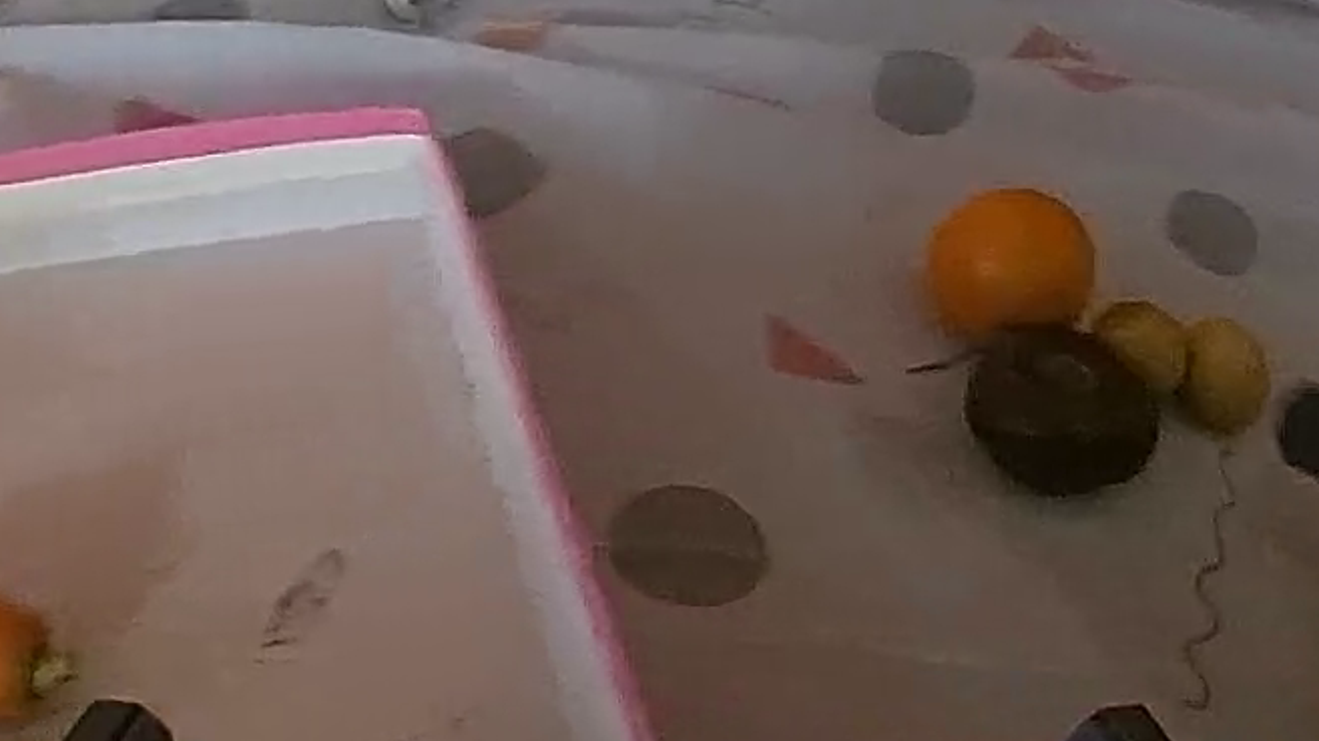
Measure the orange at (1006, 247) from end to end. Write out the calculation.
Physical span ≈ 3.2 cm
Edges: (997, 189), (1019, 324)
Apparent span = √((1019 - 997)² + (324 - 189)²) = 137 px
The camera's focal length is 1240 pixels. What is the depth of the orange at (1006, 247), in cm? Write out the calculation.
Depth = focal length × physical span / apparent span = 1240 × 3.2 / 137 = 29.0 cm
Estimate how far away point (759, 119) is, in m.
0.330
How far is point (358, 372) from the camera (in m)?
0.252
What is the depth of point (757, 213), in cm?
30.7
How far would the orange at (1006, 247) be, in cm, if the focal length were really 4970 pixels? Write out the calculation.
Depth = focal length × physical span / apparent span = 4970 × 3.2 / 137 = 116.1 cm
